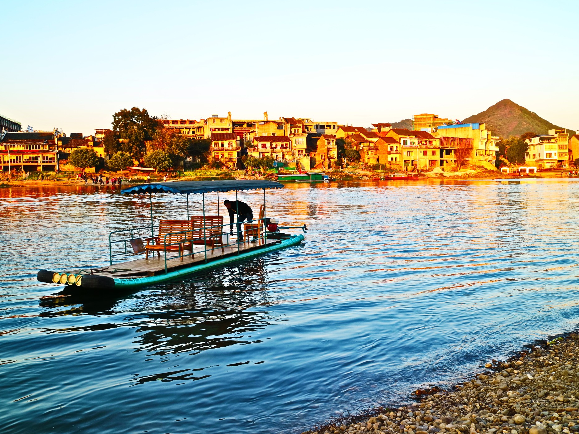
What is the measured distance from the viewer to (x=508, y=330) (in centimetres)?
1326

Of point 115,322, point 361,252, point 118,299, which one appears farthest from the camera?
point 361,252

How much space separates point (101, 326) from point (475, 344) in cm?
978

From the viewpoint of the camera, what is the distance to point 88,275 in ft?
53.5

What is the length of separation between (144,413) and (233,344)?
3.72 m

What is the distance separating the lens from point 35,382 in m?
10.4

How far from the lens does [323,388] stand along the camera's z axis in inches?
393

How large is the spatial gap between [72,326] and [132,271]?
3921 millimetres

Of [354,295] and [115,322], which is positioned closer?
[115,322]

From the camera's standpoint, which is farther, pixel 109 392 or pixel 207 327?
pixel 207 327

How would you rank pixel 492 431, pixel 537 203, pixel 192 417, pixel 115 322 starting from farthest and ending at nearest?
pixel 537 203 → pixel 115 322 → pixel 192 417 → pixel 492 431

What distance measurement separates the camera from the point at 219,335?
13136 mm

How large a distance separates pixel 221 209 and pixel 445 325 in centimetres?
4339

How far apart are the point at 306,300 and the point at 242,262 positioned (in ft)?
22.7

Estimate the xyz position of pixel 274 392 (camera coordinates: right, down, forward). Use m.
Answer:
(-0.29, 3.33, 9.83)

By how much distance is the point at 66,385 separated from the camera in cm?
1020

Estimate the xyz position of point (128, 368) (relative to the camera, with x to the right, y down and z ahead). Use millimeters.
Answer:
(-3444, 3246, 11064)

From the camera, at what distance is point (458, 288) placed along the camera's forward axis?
1799 cm

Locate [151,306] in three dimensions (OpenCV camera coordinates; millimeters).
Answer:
(-4270, 2770, 15960)

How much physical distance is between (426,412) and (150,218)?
38.6m

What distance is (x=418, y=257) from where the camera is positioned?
24581 mm

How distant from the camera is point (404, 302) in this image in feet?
53.2

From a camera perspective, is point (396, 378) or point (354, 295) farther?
point (354, 295)
